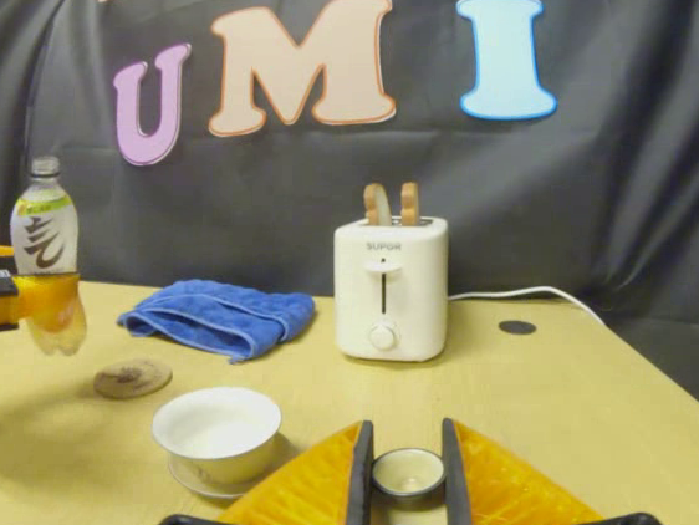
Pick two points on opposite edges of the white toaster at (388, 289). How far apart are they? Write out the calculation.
Real size ≈ 13.3 cm
Endpoints: (333, 289), (447, 289)
Apparent size = 447 - 333 = 114 px
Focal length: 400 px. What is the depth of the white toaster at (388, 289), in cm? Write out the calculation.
Depth = focal length × real size / apparent size = 400 × 13.3 / 114 = 46.7 cm
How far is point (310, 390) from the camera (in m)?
0.40
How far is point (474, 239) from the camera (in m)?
0.71
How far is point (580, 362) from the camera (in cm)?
45.2
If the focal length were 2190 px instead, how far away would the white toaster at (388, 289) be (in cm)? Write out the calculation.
Depth = focal length × real size / apparent size = 2190 × 13.3 / 114 = 255.5 cm
